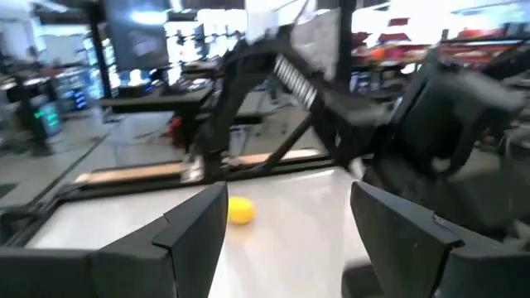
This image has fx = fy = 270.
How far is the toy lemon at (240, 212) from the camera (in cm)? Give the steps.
Real size ~ 5.4 cm
Endpoints: (240, 224), (242, 197)
Apparent size = sqrt((242 - 240)**2 + (224 - 197)**2) = 27 px
Distance = focal length * real size / apparent size = 270 * 5.4 / 27 = 54.0 cm
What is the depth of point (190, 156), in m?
0.799
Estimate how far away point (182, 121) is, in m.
1.213
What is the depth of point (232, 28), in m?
4.026
